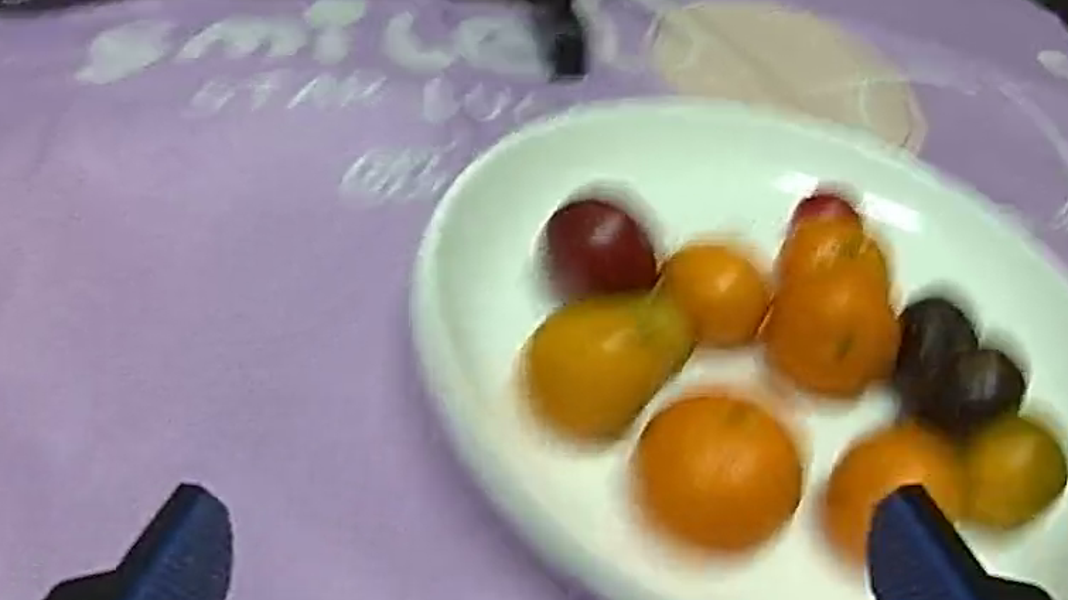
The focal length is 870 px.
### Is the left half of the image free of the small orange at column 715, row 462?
Yes

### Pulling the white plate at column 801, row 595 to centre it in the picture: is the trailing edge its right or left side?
Right

